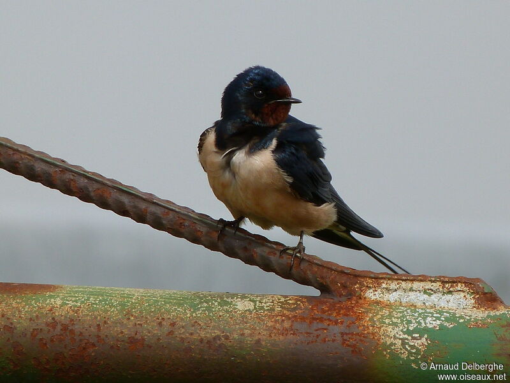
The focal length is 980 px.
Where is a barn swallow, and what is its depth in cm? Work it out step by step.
Position in the image: (276, 167)
Edge pixels: (223, 92), (395, 272)
Span in pixels = √((395 − 223)² + (272 − 92)²) = 249 px
Actual span ≈ 10.8 cm
Distance = focal length × actual span ÷ span in pixels = 980 × 10.8 ÷ 249 = 42.5 cm
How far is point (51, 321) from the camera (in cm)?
28.5
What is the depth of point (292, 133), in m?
0.42
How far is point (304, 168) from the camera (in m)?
0.42
